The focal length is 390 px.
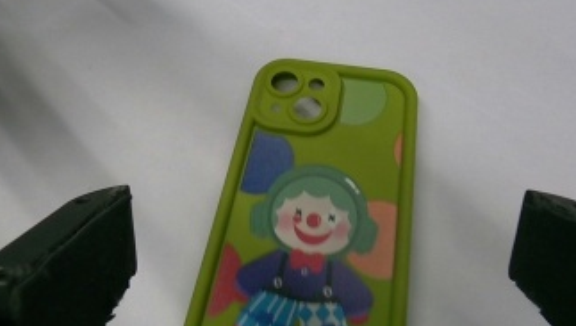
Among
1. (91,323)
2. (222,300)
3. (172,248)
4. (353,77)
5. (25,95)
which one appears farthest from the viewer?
(25,95)

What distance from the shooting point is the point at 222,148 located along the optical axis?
7.05 inches

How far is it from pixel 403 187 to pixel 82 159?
0.477ft

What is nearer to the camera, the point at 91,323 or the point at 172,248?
the point at 91,323

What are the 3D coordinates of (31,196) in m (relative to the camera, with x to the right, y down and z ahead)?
(-0.117, 0.015, 0.173)

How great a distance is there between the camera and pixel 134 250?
0.290 feet

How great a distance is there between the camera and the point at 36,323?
0.057 meters

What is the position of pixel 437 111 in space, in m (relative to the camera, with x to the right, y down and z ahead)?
(0.070, -0.024, 0.182)

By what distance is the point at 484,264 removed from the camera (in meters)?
0.148

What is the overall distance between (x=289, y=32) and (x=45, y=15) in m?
0.148

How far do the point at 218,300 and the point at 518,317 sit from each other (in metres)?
0.108

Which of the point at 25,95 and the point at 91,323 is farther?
the point at 25,95

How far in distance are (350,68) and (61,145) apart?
5.62 inches

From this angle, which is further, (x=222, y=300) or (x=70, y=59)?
(x=70, y=59)

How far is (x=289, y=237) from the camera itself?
0.481ft

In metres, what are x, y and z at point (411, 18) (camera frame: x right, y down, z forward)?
(0.066, -0.078, 0.211)

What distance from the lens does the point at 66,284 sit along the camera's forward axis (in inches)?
2.54

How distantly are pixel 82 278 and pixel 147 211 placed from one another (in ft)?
0.330

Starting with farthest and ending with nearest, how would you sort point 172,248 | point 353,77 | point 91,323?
point 353,77 → point 172,248 → point 91,323

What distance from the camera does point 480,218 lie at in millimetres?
157

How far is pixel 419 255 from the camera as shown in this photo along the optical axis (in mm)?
151

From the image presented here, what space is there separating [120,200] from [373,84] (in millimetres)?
128

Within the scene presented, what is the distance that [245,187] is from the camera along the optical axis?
0.516 feet
